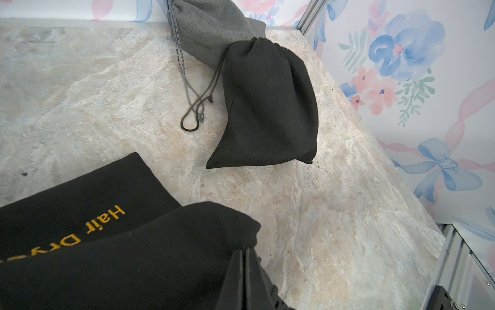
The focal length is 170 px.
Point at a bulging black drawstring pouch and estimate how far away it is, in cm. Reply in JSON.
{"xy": [270, 132], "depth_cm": 25.1}
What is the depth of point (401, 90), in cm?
47.7
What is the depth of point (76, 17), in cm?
30.8
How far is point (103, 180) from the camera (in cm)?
21.2
